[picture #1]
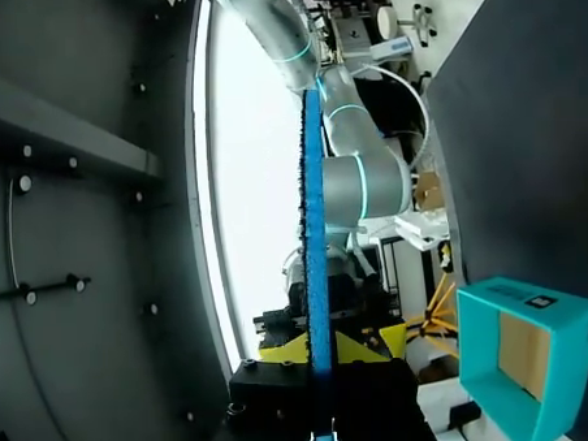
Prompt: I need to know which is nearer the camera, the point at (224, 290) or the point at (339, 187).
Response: the point at (339, 187)

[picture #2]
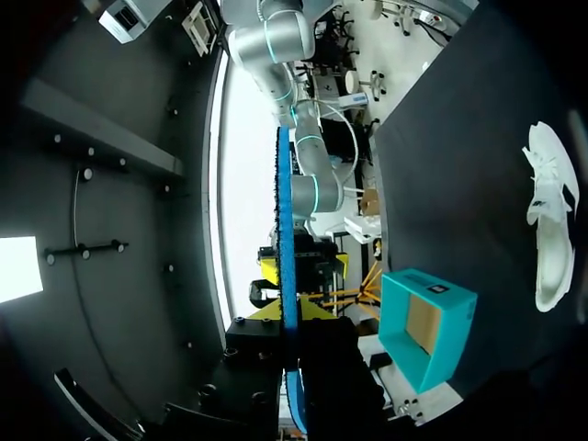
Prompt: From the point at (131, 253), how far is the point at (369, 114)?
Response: 3.79 metres

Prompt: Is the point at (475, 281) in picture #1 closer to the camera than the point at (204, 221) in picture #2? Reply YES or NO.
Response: YES

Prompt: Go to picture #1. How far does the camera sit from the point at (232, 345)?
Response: 2.91 metres

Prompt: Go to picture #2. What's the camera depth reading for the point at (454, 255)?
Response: 0.41 metres

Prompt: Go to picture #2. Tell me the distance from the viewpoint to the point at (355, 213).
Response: 3.17 metres

